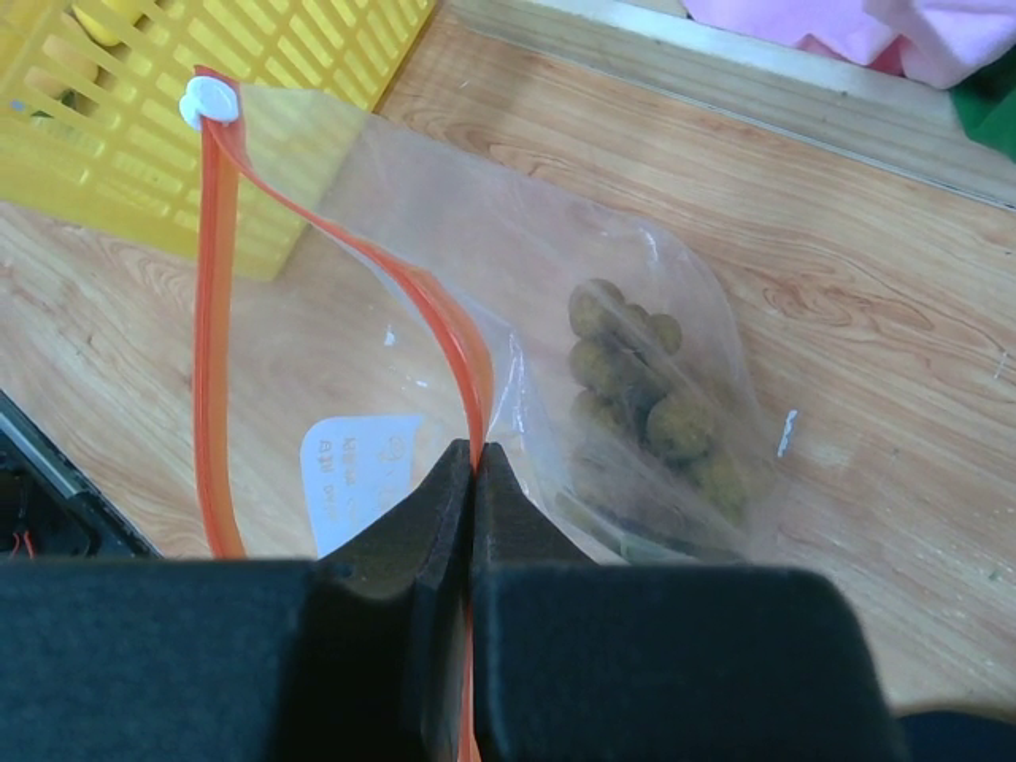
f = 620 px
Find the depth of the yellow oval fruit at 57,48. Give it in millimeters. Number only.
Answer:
263
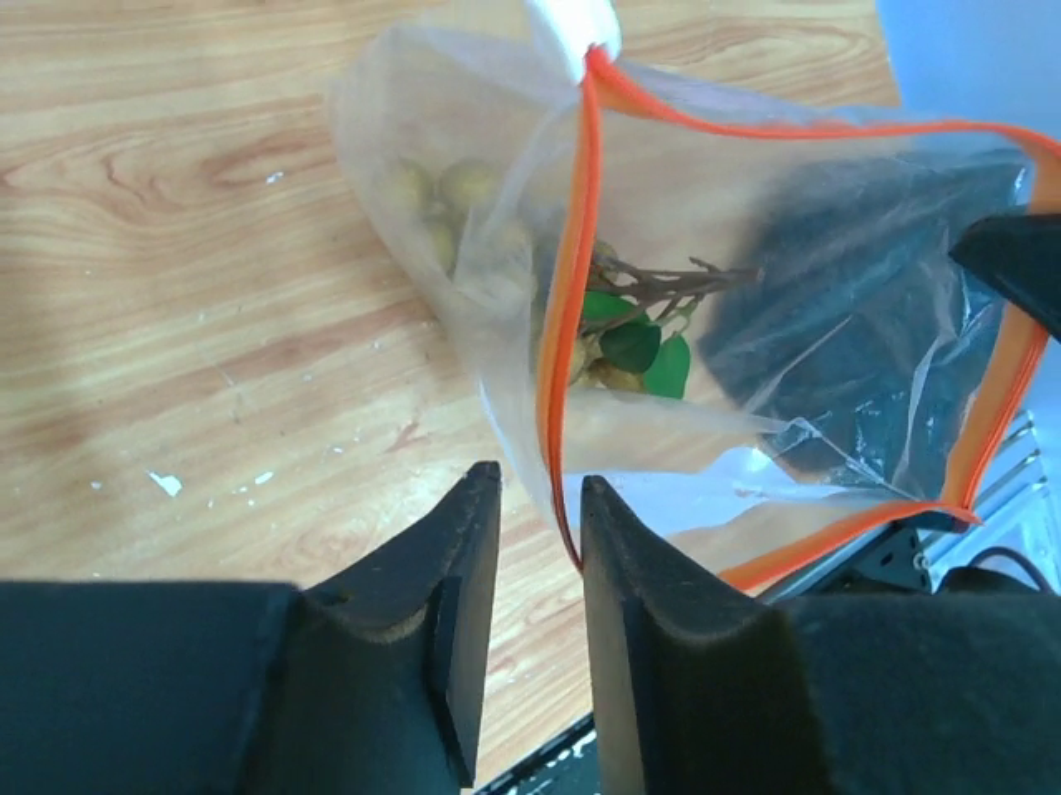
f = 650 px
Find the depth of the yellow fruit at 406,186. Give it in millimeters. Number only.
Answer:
349
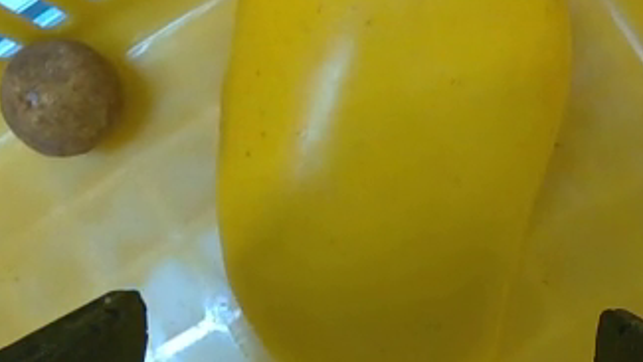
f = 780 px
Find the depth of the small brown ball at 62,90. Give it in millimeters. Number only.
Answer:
174
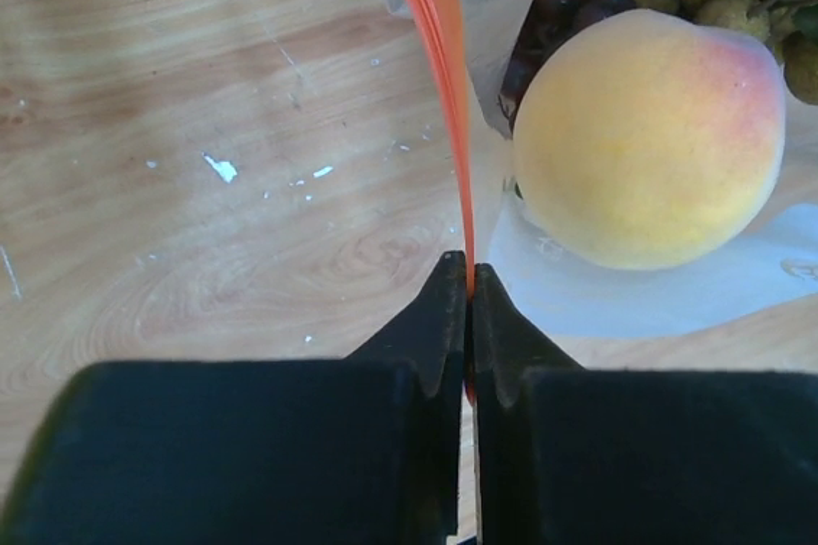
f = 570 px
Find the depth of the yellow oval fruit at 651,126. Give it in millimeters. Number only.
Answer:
151
